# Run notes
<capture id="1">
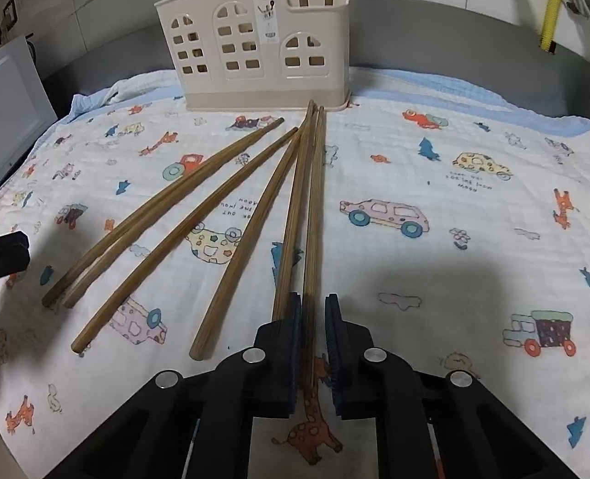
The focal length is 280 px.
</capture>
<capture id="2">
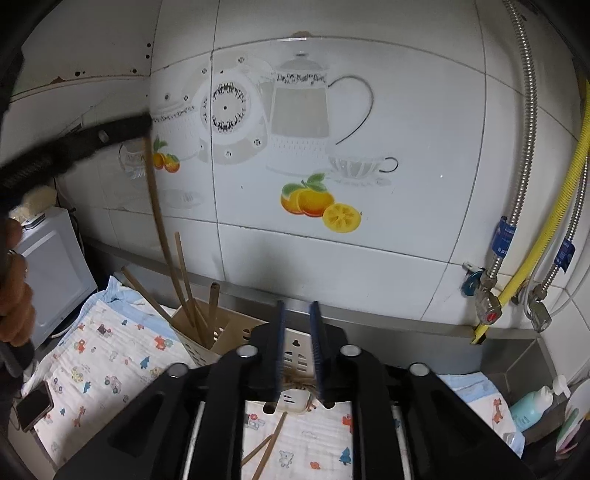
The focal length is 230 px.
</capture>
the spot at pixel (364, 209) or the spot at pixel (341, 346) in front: the spot at pixel (341, 346)
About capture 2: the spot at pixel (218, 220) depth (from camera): 318 mm
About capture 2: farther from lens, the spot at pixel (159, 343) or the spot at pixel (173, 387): the spot at pixel (159, 343)
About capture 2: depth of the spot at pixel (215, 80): 213 mm
